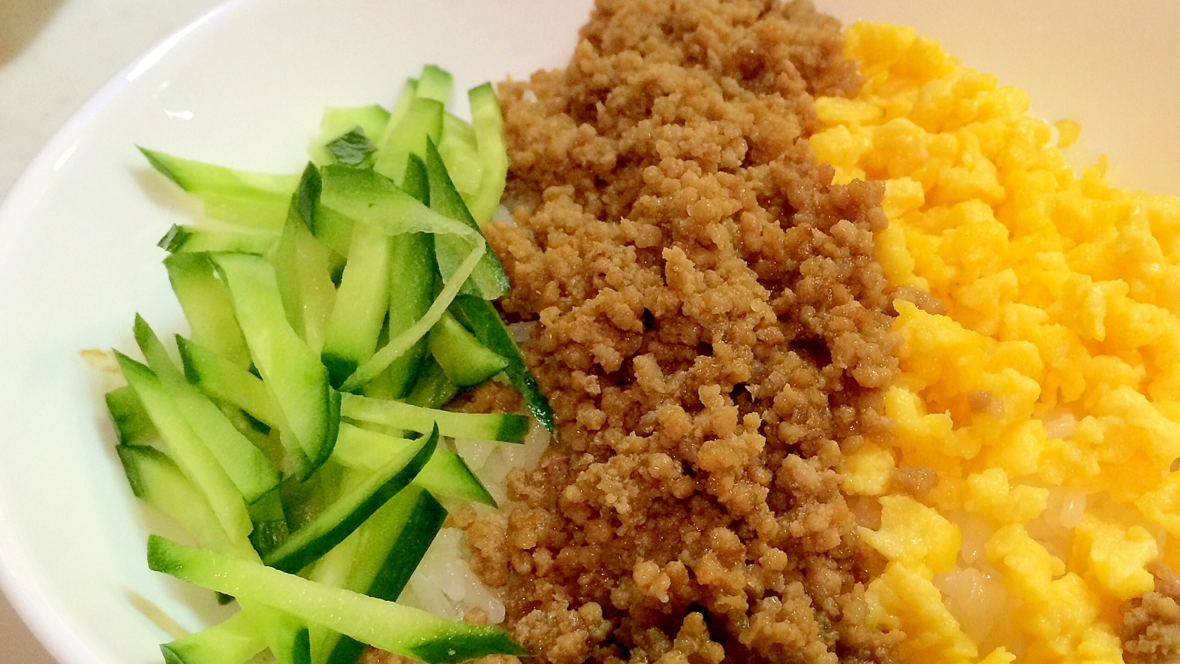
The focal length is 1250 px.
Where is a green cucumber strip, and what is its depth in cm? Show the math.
Position in the image: (333, 605)
Endpoints: (147, 551), (525, 653)
Size in pixels = √((525 - 147)² + (653 - 551)²) = 392 px
Physical size ≈ 4.5 cm
Distance = focal length × physical size / size in pixels = 1250 × 4.5 / 392 = 14.3 cm
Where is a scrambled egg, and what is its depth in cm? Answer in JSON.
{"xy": [1028, 401], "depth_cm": 15.8}
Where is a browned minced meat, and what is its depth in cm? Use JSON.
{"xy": [680, 442], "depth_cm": 14.9}
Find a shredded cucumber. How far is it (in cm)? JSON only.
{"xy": [327, 390], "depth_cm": 15.4}
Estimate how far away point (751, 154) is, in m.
0.18
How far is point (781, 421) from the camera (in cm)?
15.4
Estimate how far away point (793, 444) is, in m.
0.15
